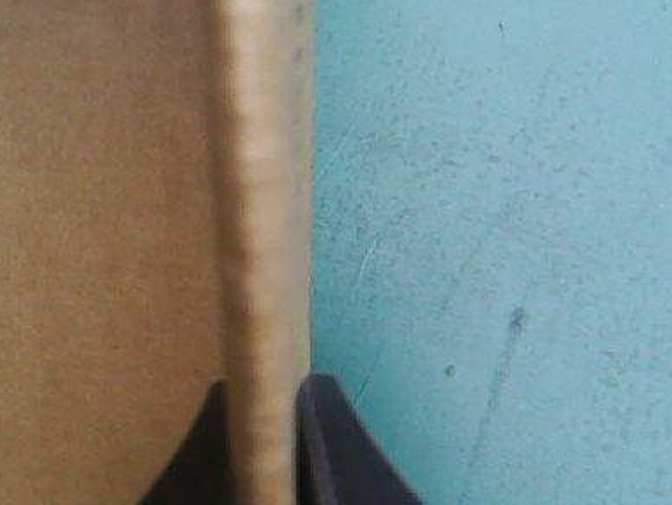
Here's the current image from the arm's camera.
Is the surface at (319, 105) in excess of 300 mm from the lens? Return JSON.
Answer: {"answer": true}
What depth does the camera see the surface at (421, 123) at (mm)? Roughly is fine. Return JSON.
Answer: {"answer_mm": 422}
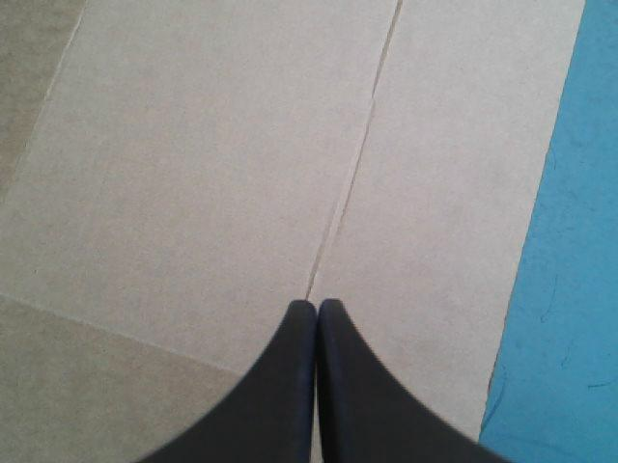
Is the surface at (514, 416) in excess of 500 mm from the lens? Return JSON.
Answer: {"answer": false}
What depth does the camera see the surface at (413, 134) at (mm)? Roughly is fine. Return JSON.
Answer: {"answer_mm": 273}
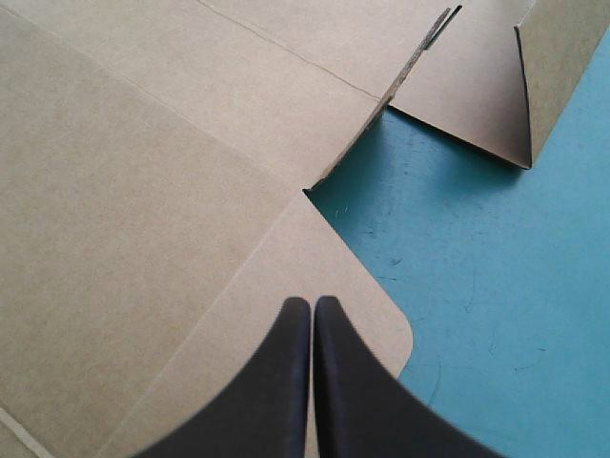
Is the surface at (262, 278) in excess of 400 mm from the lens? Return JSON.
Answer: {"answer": false}
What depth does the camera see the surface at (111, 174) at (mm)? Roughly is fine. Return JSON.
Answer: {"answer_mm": 289}
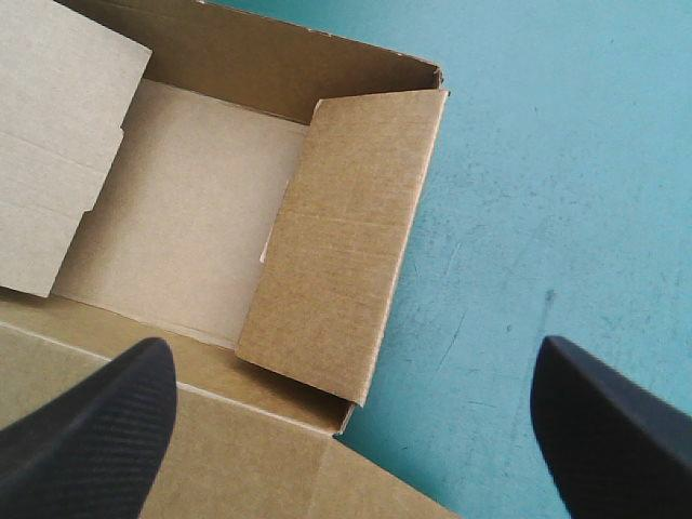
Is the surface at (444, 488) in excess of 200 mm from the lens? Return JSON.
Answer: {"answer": true}
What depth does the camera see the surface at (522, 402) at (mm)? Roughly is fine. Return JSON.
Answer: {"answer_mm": 364}
